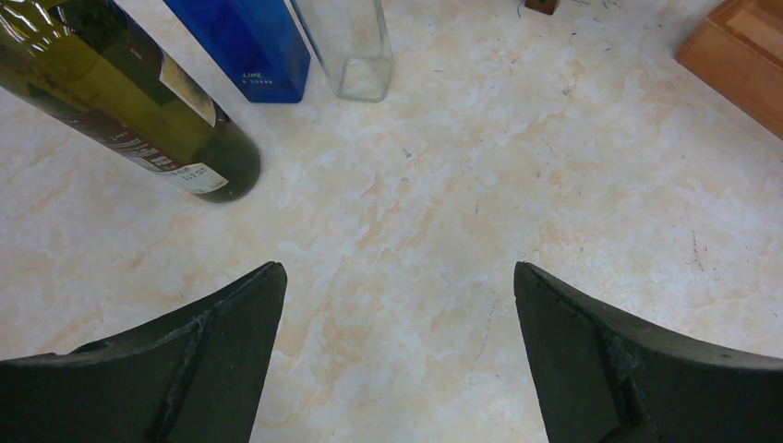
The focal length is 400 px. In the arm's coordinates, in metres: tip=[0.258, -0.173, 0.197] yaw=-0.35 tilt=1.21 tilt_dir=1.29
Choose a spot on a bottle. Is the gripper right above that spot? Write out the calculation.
Bottle: at (85, 66)
Where the gripper would land: (437, 319)
Gap right in the picture ≈ -0.169 m
Gap up in the picture ≈ 0.115 m
Picture right, in the arm's axes = (cos(yaw), sin(yaw)) = (cos(-0.35), sin(-0.35)) = (0.939, -0.343)
Picture up, in the arm's axes = (-sin(yaw), cos(yaw)) = (0.343, 0.939)
Move = gap right * picture right + gap up * picture up = -0.169 * (0.939, -0.343) + 0.115 * (0.343, 0.939) = (-0.119, 0.166) m
New position = tip + move = (0.258, -0.173) + (-0.119, 0.166) = (0.139, -0.007) m
Length of the move = sqrt((-0.119)^2 + 0.166^2) = 0.204 m
Lined up (within 0.02 m)? 0.204 >= 0.02, so no
